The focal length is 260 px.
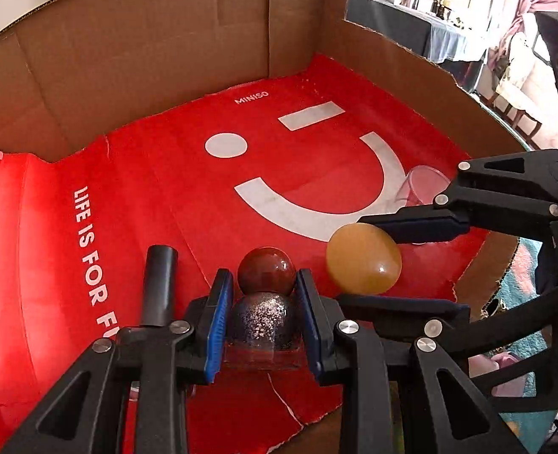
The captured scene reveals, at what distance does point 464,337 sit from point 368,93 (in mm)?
223

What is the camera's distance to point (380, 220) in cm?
12.3

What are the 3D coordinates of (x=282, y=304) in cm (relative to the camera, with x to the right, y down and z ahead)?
(0.2, 3.0, 9.8)

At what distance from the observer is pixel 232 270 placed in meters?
0.133

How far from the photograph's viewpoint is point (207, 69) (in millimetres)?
198

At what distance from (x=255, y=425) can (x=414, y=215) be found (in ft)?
0.393

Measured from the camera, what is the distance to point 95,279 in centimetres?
12.0

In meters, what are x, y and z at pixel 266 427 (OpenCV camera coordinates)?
(-0.003, 0.086, 0.088)

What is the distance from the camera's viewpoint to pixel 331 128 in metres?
0.209

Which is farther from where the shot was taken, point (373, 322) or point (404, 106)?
point (404, 106)

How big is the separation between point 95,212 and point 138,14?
150 mm

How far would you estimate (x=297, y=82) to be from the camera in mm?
245

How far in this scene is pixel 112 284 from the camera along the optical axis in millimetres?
121

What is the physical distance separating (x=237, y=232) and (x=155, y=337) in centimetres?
8.4

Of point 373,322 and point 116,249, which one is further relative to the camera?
point 116,249

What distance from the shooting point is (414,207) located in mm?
119

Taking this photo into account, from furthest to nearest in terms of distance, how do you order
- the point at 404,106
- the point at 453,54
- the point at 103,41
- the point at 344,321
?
the point at 453,54 > the point at 404,106 > the point at 103,41 > the point at 344,321

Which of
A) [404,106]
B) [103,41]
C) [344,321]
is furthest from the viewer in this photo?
[404,106]

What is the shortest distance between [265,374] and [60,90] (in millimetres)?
237

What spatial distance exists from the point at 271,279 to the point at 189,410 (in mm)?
74

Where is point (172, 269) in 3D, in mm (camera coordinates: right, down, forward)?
(-51, 21, 118)

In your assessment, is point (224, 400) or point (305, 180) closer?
point (224, 400)

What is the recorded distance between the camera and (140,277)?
12.6 centimetres
